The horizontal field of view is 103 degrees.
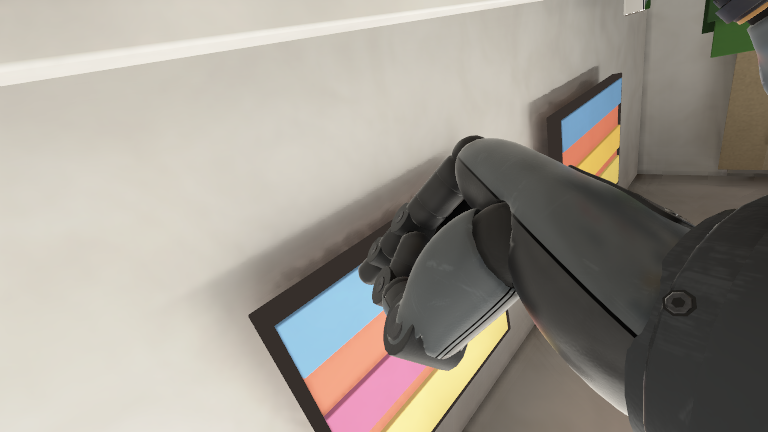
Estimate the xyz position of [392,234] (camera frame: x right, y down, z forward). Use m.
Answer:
(0.004, 0.009, 0.157)

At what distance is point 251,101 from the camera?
0.714 metres

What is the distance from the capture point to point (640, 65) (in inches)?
117.48

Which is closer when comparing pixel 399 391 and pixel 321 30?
pixel 321 30

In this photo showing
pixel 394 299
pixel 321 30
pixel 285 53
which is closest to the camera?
pixel 394 299

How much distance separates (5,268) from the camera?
502mm

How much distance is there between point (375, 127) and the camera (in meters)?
0.962

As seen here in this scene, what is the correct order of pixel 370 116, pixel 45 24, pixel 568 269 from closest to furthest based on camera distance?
pixel 568 269 < pixel 45 24 < pixel 370 116

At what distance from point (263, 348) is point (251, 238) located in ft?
0.991

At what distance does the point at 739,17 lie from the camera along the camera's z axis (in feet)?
0.691

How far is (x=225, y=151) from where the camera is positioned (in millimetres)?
692

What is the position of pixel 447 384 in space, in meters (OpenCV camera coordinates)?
(0.236, 0.625, 1.136)

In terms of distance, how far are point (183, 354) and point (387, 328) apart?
783 mm

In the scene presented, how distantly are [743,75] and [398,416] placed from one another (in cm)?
373.5

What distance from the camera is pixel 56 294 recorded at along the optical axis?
54.4cm

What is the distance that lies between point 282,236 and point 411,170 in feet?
1.679

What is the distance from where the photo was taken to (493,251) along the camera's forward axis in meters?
0.082

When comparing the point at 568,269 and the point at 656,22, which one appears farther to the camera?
the point at 656,22

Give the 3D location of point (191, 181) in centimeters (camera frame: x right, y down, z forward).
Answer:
(-41.3, -7.4, 65.7)

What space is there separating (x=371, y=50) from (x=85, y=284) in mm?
879

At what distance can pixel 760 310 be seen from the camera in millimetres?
35

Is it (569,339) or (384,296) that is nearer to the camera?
(569,339)

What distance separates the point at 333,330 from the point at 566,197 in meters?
0.764
